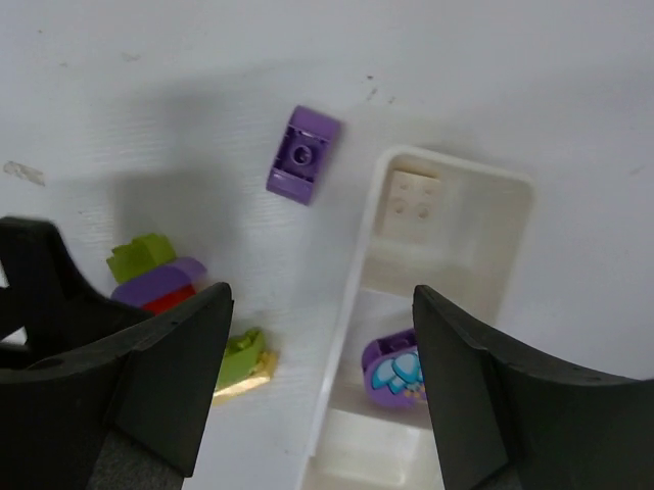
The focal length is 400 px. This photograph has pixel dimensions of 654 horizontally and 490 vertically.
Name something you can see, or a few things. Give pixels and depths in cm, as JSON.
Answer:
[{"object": "smaller tray", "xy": [457, 162], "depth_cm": 25.7}, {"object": "loose purple brick", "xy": [304, 155], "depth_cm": 26.8}]

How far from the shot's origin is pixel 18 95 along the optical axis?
281 mm

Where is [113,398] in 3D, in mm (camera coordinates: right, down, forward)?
(-40, 28, 72)

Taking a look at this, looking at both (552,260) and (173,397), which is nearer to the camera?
(173,397)

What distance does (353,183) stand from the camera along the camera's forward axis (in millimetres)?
287

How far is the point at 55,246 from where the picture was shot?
0.15 metres

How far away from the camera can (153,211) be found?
0.29m

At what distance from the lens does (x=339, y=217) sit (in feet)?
0.96

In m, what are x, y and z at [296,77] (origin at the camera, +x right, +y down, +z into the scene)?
(-0.027, -0.115, 0.277)

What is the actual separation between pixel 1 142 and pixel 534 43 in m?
0.38

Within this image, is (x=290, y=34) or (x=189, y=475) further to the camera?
(x=290, y=34)

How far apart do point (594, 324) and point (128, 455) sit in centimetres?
32.6

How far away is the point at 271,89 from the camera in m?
0.28

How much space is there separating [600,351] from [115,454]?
0.34 metres

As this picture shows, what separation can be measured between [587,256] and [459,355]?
256 mm

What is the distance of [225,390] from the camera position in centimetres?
27.9

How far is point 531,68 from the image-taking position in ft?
0.90

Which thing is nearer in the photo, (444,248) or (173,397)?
(173,397)
